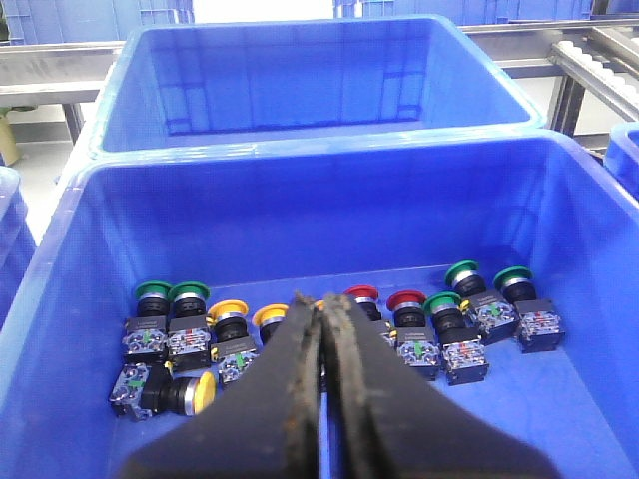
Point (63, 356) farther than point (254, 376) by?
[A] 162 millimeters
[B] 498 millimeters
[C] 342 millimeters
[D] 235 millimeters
[D] 235 millimeters
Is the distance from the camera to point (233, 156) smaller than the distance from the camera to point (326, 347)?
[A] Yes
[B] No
[B] No
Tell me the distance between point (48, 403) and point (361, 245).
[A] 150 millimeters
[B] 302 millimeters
[B] 302 millimeters
